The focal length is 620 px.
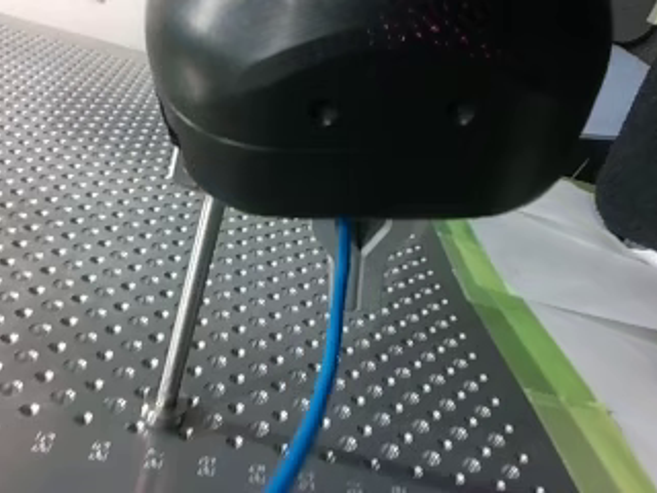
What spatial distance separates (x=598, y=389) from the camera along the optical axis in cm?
38.5

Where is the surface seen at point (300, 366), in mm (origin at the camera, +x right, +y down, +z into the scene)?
(-14, 60, 311)

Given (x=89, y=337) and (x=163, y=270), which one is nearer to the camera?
(x=89, y=337)

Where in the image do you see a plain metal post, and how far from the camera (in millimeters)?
(187, 300), 226 millimeters

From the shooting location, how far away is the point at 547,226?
2.283 feet

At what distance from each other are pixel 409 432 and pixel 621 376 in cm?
19.0

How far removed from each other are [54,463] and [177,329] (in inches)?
2.46

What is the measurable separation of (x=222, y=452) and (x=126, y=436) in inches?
1.49

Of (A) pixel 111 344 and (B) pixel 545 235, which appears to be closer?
(A) pixel 111 344

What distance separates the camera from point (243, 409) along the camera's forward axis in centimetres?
27.0

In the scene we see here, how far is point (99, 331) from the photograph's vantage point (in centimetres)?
28.7

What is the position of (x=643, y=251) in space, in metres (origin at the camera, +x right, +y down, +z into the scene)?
(0.388, 0.007, 0.785)

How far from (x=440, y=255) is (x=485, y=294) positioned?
55 millimetres

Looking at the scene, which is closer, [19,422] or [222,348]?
[19,422]

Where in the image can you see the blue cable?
(331, 344)

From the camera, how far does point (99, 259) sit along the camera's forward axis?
34.2 centimetres

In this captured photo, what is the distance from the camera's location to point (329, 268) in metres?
0.416

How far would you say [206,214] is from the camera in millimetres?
212

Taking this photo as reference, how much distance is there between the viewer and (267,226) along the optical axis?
44.2 cm
